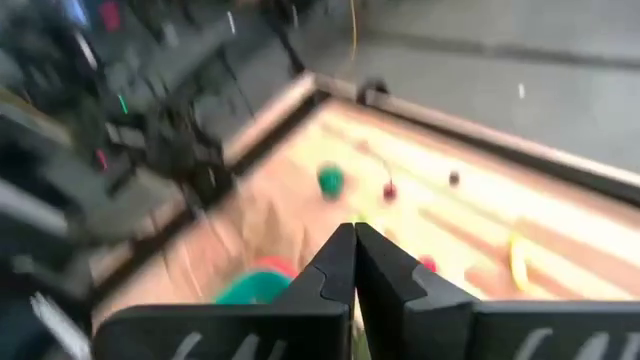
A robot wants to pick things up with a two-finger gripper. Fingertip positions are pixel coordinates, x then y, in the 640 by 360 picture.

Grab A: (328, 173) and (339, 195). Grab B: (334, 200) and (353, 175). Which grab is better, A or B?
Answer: A

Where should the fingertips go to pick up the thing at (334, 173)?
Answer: [[324, 196], [343, 171]]

